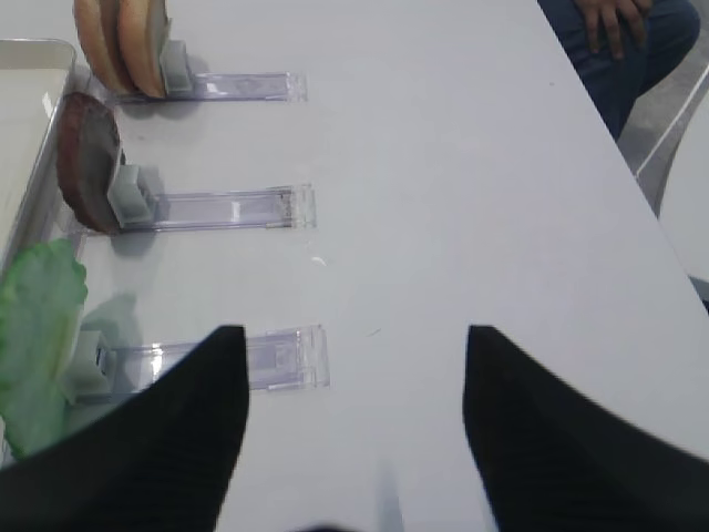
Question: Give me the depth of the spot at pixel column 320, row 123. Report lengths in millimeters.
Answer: Close to 478 mm.

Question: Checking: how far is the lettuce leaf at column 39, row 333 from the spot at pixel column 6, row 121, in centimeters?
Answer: It's about 27.9 cm.

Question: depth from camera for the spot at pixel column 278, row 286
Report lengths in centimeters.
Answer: Around 37.5 cm.

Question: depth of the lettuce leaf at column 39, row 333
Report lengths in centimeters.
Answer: The depth is 26.4 cm.

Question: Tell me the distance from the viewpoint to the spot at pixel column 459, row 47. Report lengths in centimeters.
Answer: The spot at pixel column 459, row 47 sits about 56.1 cm away.

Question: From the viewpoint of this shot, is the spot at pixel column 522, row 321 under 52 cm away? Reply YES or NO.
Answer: YES

